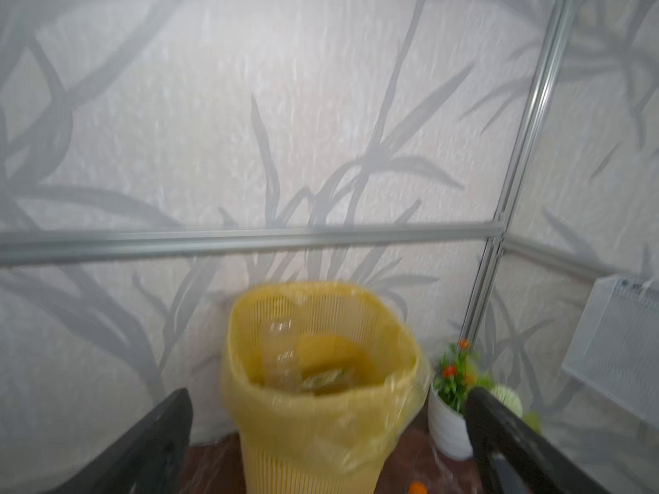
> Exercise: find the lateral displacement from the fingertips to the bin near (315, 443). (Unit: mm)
11 millimeters left.
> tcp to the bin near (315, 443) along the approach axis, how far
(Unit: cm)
It's 10.1 centimeters.
